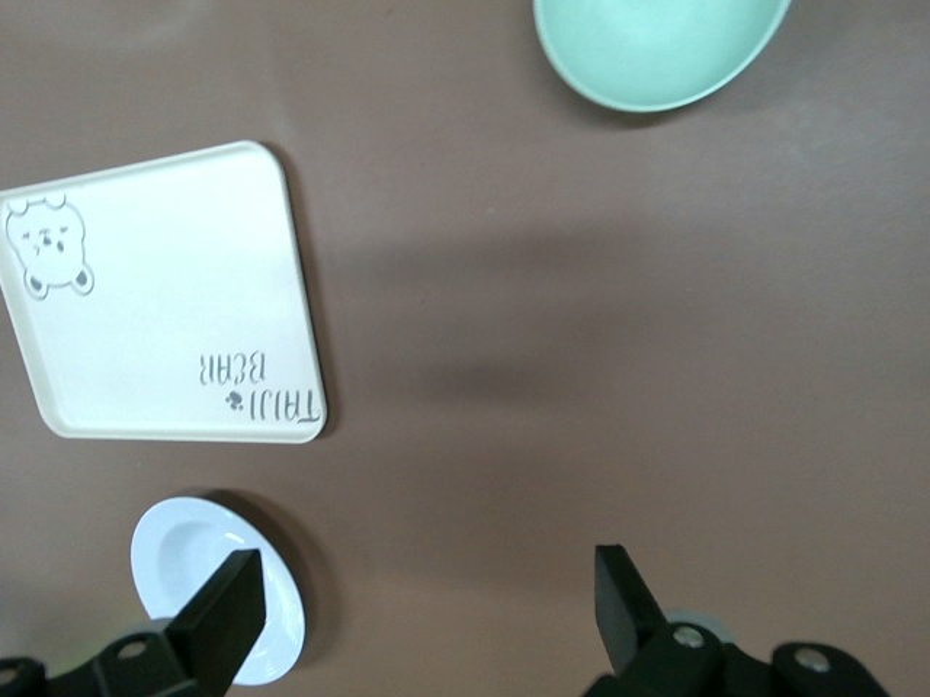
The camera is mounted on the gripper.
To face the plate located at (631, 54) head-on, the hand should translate 114 millimeters right and 221 millimeters up.
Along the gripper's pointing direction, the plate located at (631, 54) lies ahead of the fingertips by 208 millimeters.
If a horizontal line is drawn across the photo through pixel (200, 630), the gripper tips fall above it.
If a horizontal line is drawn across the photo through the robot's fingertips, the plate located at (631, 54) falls above it.
